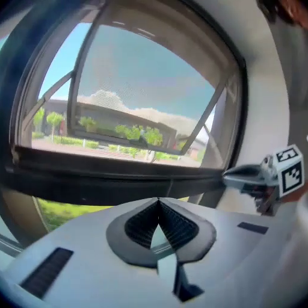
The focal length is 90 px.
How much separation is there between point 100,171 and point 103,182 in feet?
0.08

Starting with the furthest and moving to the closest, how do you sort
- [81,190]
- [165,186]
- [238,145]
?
[238,145]
[165,186]
[81,190]

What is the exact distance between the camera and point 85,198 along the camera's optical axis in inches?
6.08

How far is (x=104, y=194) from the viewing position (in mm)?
170

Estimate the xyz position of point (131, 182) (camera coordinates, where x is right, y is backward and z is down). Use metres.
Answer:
(-0.049, -0.193, 0.062)

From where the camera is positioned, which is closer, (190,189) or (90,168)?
(90,168)

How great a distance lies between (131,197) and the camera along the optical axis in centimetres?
20.0

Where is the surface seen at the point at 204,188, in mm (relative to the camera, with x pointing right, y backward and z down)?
(214, -340, 145)

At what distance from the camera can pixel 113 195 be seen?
0.18 metres

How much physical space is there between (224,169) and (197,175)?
0.27 meters

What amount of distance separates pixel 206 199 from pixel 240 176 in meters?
0.42

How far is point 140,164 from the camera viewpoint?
0.671 ft

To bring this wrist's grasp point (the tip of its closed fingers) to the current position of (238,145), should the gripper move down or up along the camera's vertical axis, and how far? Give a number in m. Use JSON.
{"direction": "up", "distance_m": 0.103}

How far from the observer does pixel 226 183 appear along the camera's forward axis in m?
0.18

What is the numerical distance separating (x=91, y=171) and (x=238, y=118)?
0.67m

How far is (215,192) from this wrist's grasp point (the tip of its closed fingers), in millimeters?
535

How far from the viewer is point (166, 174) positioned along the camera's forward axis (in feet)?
0.78

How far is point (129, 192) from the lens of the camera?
0.640 feet

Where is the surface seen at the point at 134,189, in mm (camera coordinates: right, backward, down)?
(-44, -200, 81)

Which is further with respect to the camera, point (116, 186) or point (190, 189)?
point (190, 189)

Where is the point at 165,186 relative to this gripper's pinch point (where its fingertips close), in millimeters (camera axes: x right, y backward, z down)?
(17, -128, 36)

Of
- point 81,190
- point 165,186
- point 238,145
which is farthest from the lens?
point 238,145

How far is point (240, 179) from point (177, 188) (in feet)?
0.56

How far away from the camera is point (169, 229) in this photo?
0.257ft

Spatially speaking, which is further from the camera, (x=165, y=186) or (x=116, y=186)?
(x=165, y=186)

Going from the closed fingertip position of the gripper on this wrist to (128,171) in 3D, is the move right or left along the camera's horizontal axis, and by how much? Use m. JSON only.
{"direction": "left", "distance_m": 0.068}

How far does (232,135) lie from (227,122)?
0.313 ft
